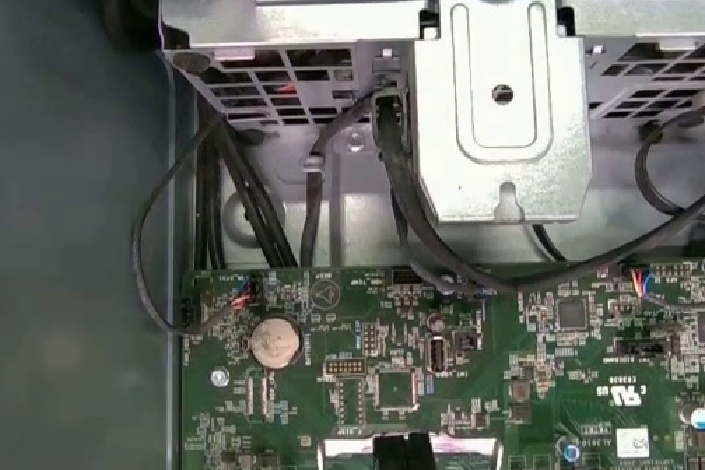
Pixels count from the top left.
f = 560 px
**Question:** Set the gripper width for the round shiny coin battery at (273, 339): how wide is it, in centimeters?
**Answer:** 2.2

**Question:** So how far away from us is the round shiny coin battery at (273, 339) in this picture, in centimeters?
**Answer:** 22.4

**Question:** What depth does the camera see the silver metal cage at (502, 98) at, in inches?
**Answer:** 6.2

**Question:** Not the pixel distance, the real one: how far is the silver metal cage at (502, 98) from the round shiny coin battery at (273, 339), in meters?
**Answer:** 0.130

